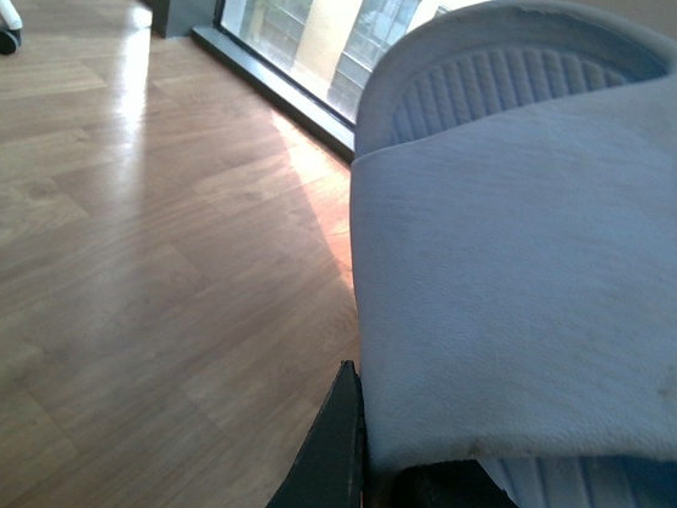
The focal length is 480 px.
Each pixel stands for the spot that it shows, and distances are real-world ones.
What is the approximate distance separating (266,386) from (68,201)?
502 millimetres

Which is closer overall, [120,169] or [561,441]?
[561,441]

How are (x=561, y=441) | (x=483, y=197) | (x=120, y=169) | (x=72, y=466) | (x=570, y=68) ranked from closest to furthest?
(x=561, y=441), (x=483, y=197), (x=570, y=68), (x=72, y=466), (x=120, y=169)

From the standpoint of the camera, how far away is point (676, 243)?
7.8 centimetres

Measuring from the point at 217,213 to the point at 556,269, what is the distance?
0.936 meters

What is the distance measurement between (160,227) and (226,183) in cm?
20.0

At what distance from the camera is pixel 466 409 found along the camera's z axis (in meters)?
0.067

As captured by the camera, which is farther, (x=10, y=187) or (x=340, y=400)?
(x=10, y=187)

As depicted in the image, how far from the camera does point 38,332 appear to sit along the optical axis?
0.674m

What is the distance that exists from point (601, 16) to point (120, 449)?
2.183ft

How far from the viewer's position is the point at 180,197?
3.171 feet

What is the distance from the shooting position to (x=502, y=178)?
0.299 feet

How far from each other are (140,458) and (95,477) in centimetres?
5.3

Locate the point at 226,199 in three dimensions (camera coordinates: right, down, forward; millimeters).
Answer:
(-232, -113, 1004)

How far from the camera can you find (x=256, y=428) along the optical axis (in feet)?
2.198

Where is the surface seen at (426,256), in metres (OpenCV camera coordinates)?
(0.015, 0.000, 0.084)

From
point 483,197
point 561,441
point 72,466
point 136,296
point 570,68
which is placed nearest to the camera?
point 561,441

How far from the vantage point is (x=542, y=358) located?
0.068 metres

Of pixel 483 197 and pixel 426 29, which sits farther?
pixel 426 29

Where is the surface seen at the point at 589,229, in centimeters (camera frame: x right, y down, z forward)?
(4.1, -0.4, 8.0)

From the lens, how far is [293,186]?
1.115m

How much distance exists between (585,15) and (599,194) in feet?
0.215

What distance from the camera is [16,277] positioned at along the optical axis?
0.725 metres
